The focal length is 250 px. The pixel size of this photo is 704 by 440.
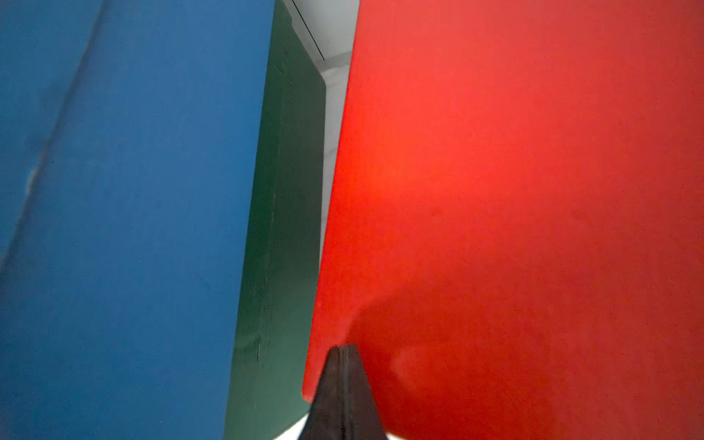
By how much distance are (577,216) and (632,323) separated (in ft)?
0.106

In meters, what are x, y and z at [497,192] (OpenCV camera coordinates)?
(0.060, -0.010, 0.096)

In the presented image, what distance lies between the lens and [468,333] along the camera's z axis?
0.085 metres

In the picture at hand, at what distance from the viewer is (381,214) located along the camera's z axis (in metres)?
0.110

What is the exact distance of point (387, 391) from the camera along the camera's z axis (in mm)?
88

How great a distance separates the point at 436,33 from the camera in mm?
127

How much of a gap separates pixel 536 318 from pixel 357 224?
71 millimetres

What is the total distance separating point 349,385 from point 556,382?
2.44 inches

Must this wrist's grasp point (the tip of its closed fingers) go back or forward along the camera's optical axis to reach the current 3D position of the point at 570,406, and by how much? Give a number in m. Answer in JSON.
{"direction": "back", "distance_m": 0.024}

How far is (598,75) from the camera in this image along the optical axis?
94 millimetres

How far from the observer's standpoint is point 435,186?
106mm

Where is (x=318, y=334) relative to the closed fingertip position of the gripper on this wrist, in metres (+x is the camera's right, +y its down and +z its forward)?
(-0.011, -0.006, 0.008)

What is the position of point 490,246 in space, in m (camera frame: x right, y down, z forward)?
(0.054, 0.009, 0.091)

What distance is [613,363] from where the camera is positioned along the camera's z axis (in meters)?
0.071

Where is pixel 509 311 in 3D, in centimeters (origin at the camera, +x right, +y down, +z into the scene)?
(5.6, 2.9, 8.3)

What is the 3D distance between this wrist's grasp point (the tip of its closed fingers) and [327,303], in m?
0.022

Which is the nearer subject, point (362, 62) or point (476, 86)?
point (476, 86)

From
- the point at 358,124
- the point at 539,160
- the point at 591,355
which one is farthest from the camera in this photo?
the point at 358,124

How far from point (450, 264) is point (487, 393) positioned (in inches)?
1.55

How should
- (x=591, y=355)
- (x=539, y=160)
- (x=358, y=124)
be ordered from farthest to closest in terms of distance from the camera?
(x=358, y=124), (x=539, y=160), (x=591, y=355)

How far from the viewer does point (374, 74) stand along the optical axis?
0.441ft

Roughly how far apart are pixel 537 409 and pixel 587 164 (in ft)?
0.257

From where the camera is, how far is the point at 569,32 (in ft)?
0.335

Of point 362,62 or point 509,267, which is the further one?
point 362,62

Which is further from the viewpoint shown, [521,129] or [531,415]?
[521,129]
